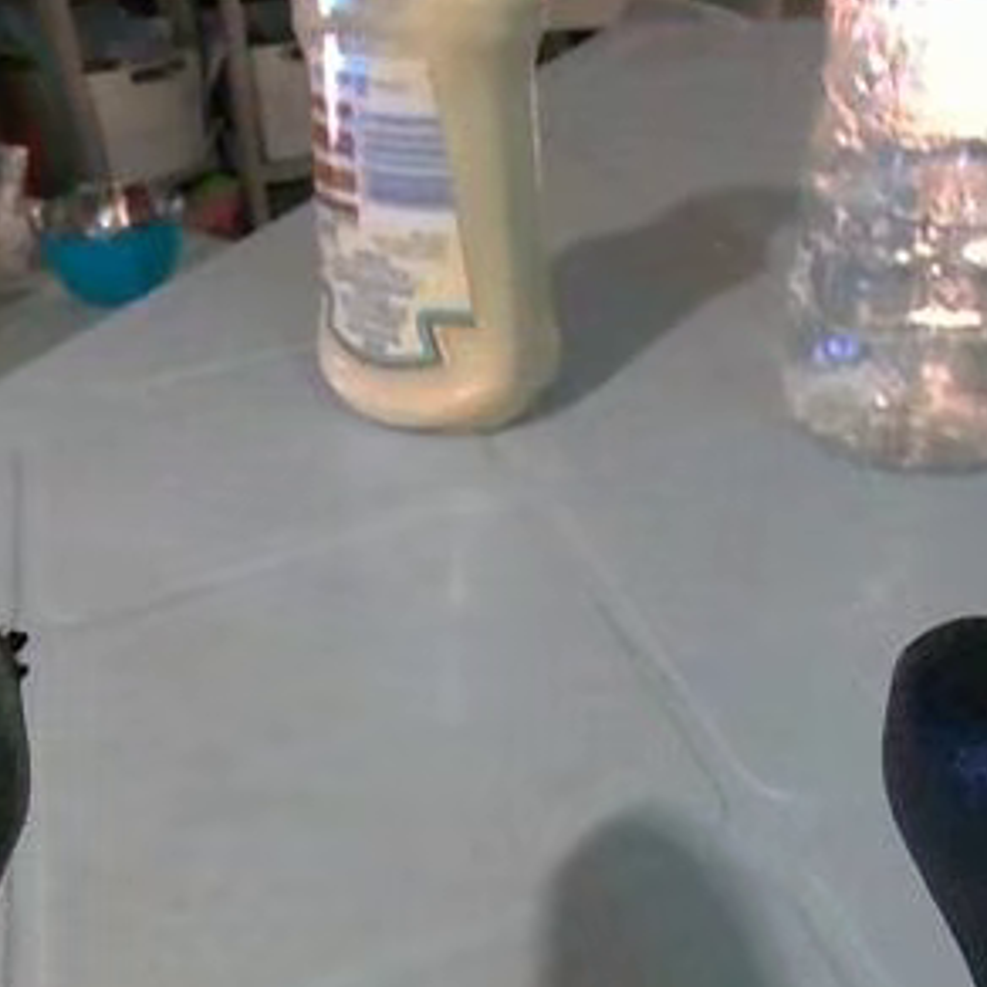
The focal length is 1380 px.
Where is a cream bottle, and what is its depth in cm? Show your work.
Pixel: (427, 113)
Edge pixels: (311, 115), (537, 110)
Span in the image = √((537 - 311)² + (115 - 110)²) = 226 px
Physical span ≈ 5.0 cm
Distance = focal length · physical span / span in the image = 1380 · 5.0 / 226 = 30.5 cm
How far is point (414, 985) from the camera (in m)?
0.188
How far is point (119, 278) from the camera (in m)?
1.126
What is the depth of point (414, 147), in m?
0.296
